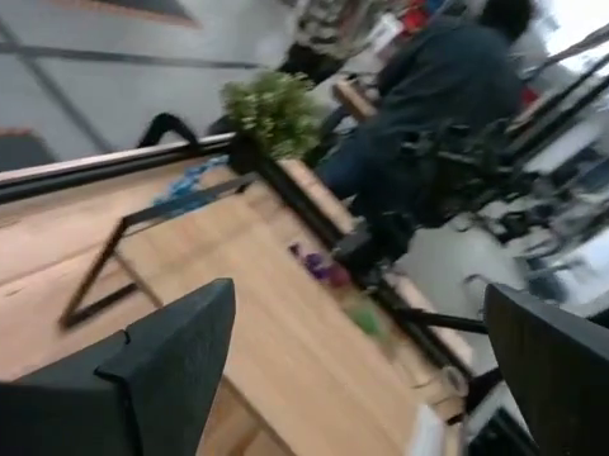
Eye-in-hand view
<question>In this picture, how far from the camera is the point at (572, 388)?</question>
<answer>7.3 centimetres</answer>
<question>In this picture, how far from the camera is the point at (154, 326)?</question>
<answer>7.6 centimetres</answer>
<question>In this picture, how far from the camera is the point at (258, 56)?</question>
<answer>373.8 centimetres</answer>
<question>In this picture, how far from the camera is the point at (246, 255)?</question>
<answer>47.4 centimetres</answer>
